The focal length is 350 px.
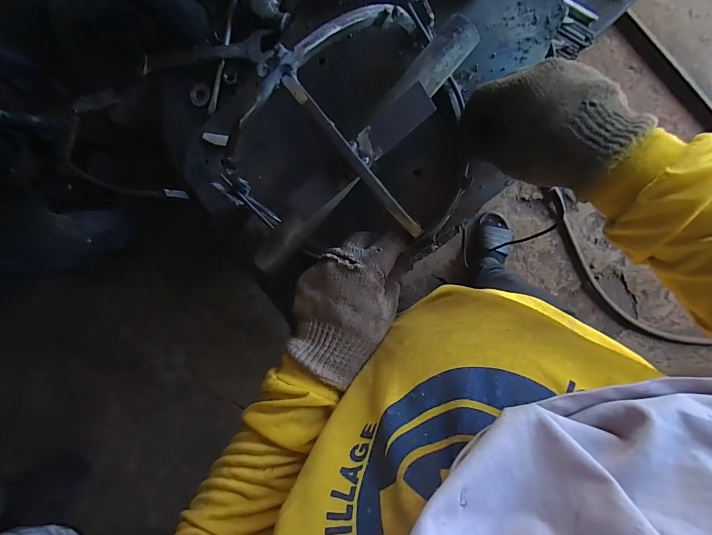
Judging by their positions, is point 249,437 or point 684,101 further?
point 684,101

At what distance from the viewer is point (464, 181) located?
349 millimetres

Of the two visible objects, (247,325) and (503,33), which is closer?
(503,33)

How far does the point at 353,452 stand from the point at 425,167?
27.5cm

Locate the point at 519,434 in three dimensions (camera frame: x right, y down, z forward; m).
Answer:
(0.076, 0.078, 0.163)

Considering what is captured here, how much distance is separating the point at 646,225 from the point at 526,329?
0.102 m

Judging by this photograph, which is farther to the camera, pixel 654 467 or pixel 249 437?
pixel 249 437

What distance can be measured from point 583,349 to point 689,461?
0.093 metres

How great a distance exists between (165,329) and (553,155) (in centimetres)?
152.7

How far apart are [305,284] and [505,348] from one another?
0.175 metres

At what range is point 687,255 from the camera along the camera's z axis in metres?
0.224

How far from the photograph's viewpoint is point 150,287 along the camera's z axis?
136.8 centimetres

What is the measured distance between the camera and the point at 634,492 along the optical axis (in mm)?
153

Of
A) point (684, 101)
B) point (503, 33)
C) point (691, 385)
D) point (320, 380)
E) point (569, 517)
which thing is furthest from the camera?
point (684, 101)

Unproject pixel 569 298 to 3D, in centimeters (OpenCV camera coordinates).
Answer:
(69.6, 10.1, 114.0)

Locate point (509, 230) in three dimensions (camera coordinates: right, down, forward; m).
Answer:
(0.493, -0.117, 1.126)

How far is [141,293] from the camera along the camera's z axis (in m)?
1.366

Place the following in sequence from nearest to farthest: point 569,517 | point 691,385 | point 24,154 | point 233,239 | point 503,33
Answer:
point 569,517 → point 691,385 → point 503,33 → point 233,239 → point 24,154

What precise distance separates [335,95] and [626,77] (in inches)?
42.62

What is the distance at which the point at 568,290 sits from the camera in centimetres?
113.9

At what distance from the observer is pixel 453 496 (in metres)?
0.147

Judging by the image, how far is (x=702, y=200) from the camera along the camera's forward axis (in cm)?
21.0

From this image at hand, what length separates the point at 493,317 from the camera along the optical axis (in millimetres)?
276
